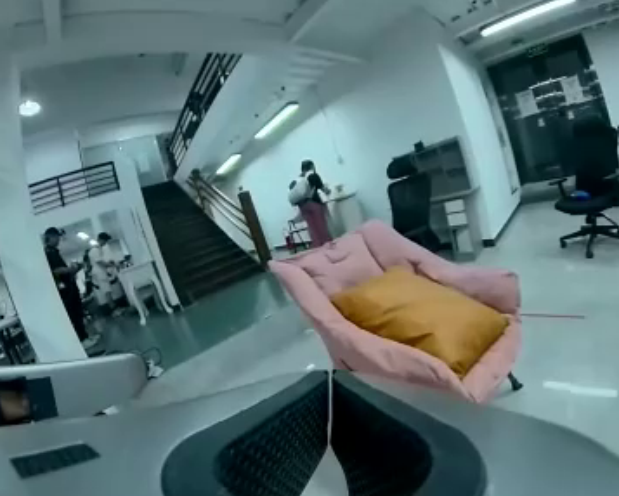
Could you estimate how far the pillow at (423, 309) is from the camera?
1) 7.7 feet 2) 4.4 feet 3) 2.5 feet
3) 2.5 feet
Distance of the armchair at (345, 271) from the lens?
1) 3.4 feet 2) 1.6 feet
1) 3.4 feet
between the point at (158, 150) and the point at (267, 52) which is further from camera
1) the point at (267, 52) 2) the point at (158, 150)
2) the point at (158, 150)
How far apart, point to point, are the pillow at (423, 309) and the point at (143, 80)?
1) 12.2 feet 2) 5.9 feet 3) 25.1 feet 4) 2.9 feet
3) 25.1 feet
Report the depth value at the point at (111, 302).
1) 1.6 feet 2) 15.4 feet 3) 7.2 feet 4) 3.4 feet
2) 15.4 feet
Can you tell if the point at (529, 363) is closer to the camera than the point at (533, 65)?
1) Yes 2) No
1) Yes
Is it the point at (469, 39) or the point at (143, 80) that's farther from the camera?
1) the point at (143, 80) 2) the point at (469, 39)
1) the point at (143, 80)
